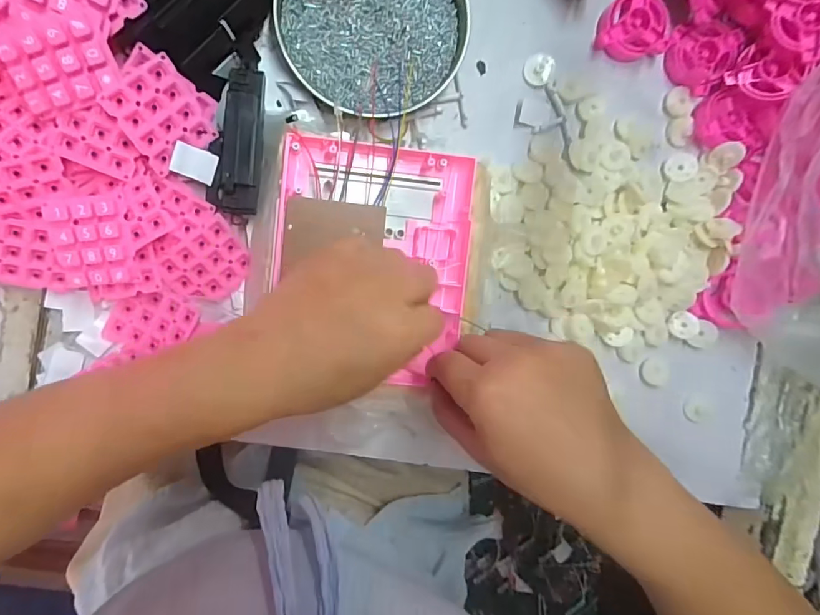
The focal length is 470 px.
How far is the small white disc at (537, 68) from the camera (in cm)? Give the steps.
Edges: (538, 53), (538, 88)
Actual span ≈ 2.8 cm
Span in pixels = 88 − 53 = 35 px
Distance = focal length × actual span ÷ span in pixels = 470 × 2.8 ÷ 35 = 37.6 cm
